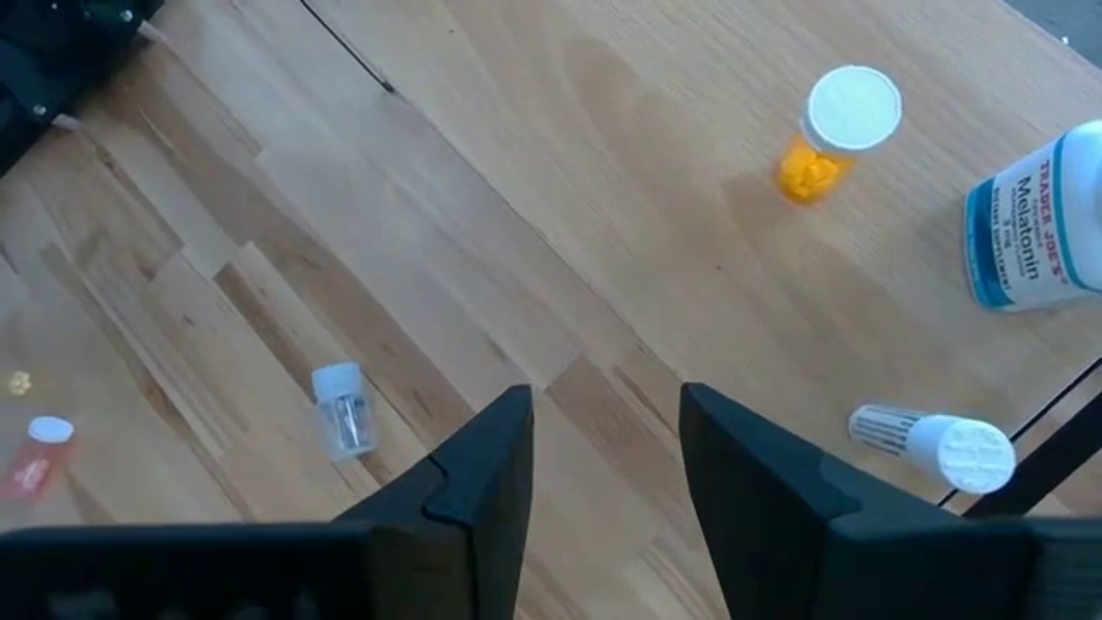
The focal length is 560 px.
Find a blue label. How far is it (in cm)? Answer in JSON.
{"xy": [1042, 224], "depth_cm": 16.5}
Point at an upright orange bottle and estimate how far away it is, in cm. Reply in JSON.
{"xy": [827, 140], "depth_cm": 16.6}
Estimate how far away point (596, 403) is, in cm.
37.7
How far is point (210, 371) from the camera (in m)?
0.43
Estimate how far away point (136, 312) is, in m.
0.44
